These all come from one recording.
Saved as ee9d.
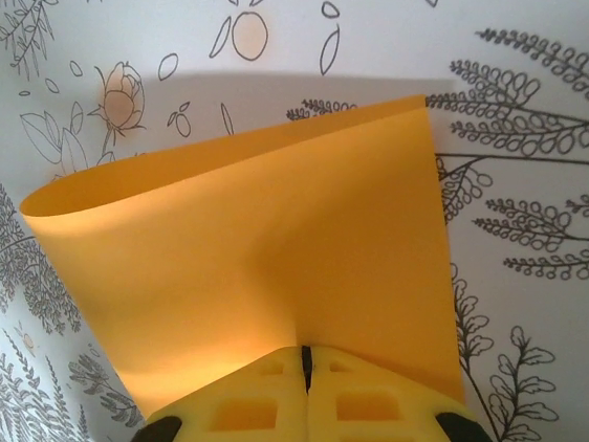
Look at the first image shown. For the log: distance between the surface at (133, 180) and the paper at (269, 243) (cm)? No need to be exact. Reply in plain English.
They're about 4 cm apart.

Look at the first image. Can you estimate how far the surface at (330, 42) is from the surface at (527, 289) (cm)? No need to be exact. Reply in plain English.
Around 5 cm.

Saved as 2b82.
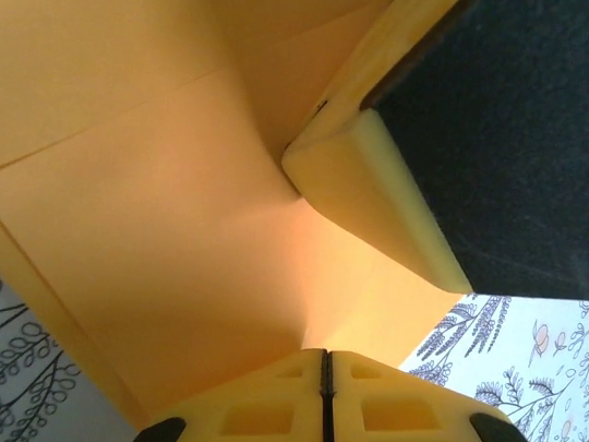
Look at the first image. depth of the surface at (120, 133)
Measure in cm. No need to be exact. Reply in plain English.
Somewhere near 11 cm.

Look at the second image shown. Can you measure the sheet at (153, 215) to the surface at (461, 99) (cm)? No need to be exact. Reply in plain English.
Best guess: 5 cm.

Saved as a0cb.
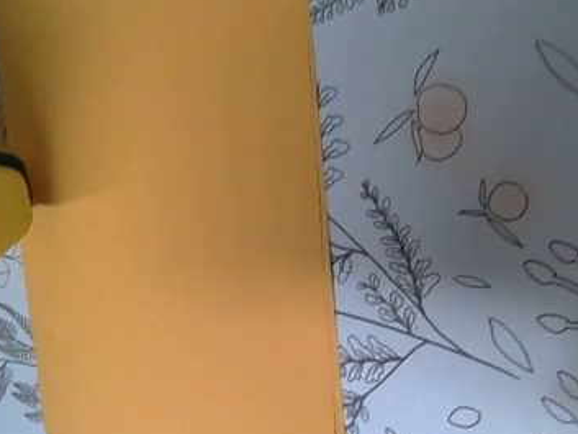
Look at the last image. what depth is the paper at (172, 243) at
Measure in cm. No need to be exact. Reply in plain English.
Looks like 15 cm.

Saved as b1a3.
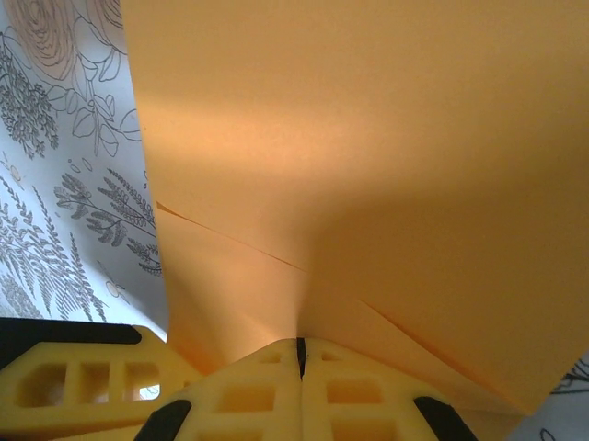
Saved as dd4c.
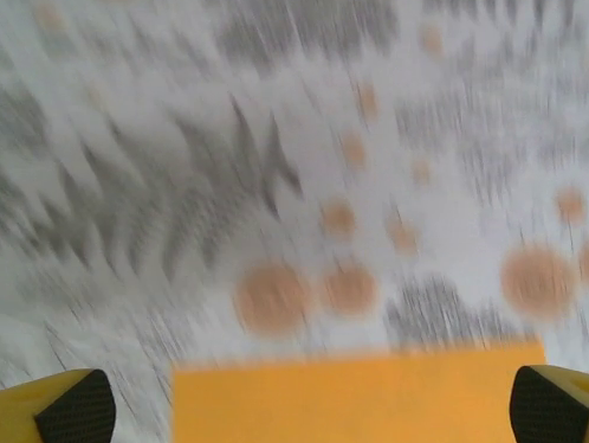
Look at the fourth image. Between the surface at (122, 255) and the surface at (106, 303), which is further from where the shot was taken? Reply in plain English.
The surface at (106, 303) lies farther out.

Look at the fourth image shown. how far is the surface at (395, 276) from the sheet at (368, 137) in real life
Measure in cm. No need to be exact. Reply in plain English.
My estimate is 3 cm.

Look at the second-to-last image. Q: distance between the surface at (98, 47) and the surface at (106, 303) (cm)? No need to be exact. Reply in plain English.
Somewhere around 11 cm.

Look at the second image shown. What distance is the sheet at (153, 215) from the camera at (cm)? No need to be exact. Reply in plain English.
8 cm, roughly.

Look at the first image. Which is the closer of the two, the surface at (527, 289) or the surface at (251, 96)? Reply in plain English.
The surface at (527, 289) is closer to the camera.

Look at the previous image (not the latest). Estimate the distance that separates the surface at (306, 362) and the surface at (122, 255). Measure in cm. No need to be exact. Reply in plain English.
About 9 cm, straight-line.

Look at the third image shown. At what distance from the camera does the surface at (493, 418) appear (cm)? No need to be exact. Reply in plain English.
Close to 12 cm.

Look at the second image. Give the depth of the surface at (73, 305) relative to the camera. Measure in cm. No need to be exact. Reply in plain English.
That's 7 cm.

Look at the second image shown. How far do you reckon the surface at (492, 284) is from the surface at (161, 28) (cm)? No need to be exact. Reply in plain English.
approx 7 cm

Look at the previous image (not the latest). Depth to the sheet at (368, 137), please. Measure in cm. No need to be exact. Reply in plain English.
I'd say 6 cm.

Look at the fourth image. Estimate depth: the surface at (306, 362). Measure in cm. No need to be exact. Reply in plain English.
It's roughly 8 cm from the lens.

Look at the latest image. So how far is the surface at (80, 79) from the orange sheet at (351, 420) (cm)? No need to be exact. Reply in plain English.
Roughly 25 cm in a straight line.

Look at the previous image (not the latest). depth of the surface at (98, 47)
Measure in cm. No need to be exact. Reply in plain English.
Roughly 9 cm.

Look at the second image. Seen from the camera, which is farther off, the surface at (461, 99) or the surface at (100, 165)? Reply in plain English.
The surface at (100, 165) sits farther back.

